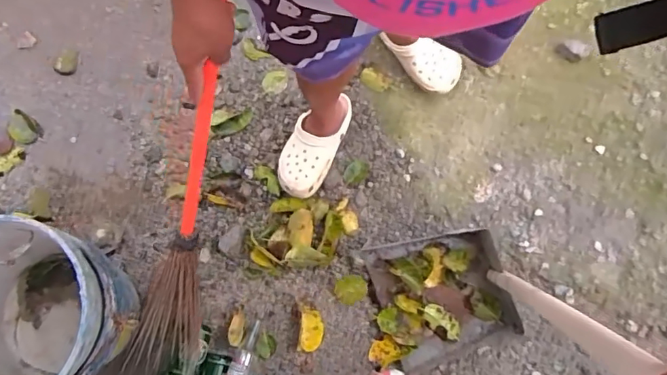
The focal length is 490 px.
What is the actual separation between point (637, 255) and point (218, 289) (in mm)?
1011

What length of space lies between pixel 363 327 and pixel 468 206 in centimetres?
40.4

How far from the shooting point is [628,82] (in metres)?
1.365

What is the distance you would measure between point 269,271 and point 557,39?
3.165ft

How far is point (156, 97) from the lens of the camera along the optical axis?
4.353 feet

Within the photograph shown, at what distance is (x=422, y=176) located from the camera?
1.328 meters

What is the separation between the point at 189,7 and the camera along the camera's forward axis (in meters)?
0.483

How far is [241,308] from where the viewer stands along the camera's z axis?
1229mm

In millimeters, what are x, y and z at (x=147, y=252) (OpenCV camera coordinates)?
(-498, 174, 1248)

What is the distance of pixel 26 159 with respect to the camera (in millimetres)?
1238

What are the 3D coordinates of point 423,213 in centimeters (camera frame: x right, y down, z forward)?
(21.8, 6.4, 131.4)

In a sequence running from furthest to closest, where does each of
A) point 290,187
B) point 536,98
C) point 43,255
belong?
point 536,98 > point 290,187 > point 43,255

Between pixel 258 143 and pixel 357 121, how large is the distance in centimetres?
27.4

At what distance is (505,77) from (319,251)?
0.674 metres

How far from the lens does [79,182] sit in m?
1.249

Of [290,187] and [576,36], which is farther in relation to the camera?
[576,36]

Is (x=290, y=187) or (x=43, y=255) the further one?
(x=290, y=187)

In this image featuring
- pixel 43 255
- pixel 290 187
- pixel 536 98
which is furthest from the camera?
pixel 536 98

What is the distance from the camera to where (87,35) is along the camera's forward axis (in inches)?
53.10

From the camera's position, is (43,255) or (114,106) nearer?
(43,255)

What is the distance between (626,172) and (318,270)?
2.583 ft

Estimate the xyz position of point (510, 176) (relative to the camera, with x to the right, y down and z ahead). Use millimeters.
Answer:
(439, -31, 1357)

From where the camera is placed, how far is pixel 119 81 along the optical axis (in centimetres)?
133.8
